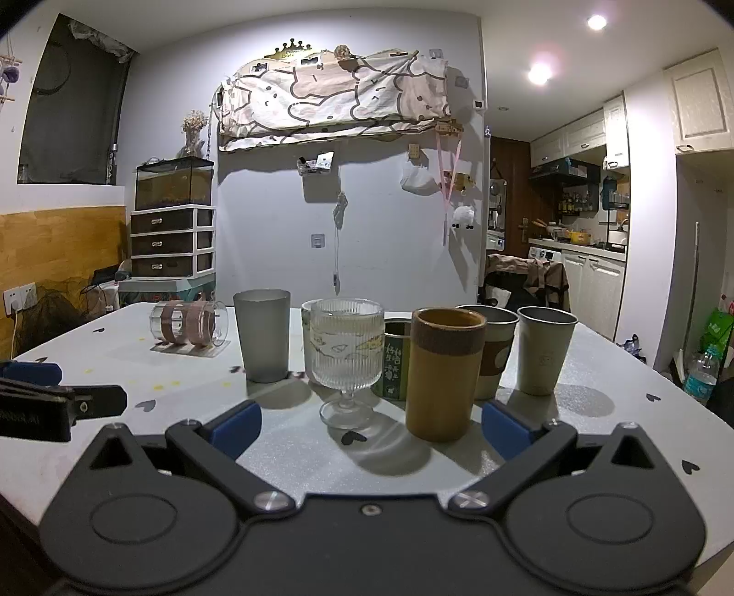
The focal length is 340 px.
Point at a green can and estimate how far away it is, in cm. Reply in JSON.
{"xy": [391, 385], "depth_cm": 39.5}
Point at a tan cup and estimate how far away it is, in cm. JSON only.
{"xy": [447, 338], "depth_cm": 28.5}
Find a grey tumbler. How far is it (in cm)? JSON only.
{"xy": [261, 311], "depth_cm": 39.6}
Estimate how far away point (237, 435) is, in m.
0.108
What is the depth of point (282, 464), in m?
0.276
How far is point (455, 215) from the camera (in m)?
1.265
